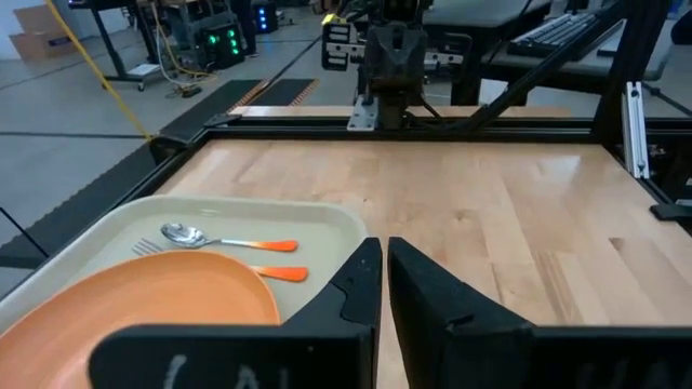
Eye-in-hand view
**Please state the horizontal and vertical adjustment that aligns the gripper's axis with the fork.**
Left by 77 millimetres, down by 155 millimetres.

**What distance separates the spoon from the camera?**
436 millimetres.

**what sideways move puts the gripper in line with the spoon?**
Left by 214 millimetres.

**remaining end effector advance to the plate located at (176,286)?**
215 millimetres.

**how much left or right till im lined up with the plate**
Left by 192 millimetres.

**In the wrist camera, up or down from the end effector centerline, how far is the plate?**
Down by 158 millimetres.

